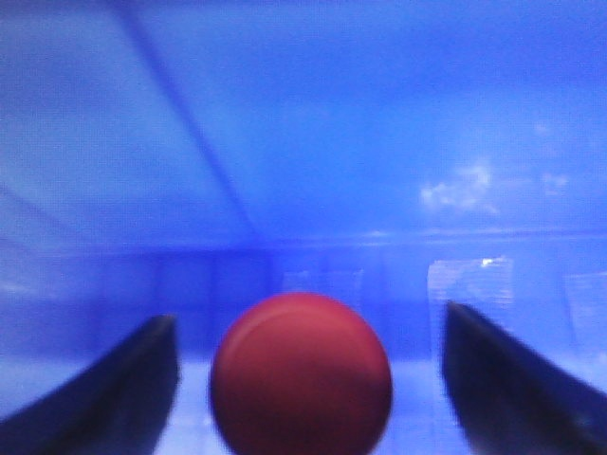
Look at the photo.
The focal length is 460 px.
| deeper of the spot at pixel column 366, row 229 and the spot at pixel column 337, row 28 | The spot at pixel column 366, row 229 |
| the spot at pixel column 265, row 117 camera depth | 99 mm |
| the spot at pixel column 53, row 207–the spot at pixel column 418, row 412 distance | 137 mm |
